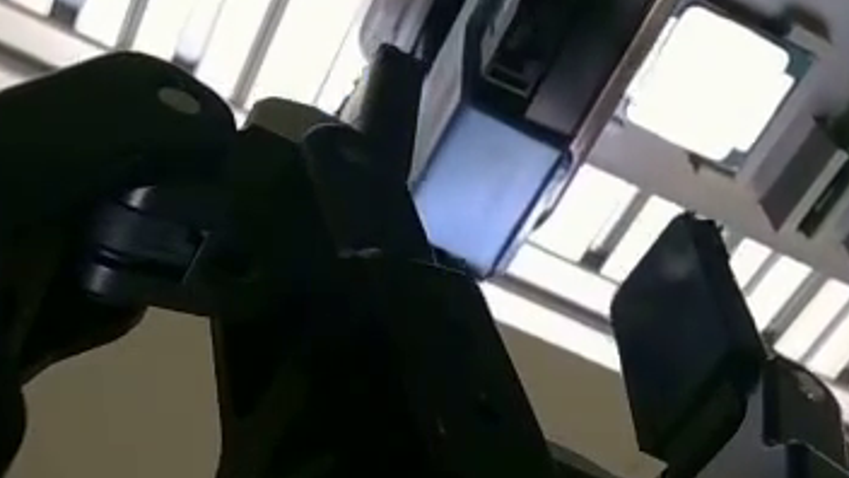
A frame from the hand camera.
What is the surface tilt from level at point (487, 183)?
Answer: around 1 degree
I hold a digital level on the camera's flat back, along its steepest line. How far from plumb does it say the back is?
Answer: around 57 degrees
